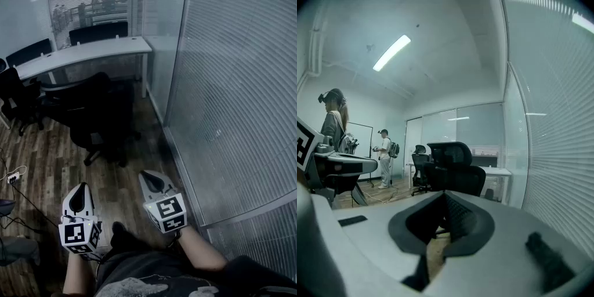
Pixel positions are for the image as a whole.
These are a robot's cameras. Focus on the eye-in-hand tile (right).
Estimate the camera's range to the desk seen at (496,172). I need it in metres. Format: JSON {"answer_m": 1.438}
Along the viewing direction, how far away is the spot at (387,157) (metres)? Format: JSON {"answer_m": 2.266}
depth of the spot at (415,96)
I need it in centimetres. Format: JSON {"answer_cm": 337.3}
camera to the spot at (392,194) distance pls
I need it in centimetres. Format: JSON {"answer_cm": 190.9}
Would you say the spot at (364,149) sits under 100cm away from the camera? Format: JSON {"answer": false}
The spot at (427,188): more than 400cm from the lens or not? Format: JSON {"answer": false}
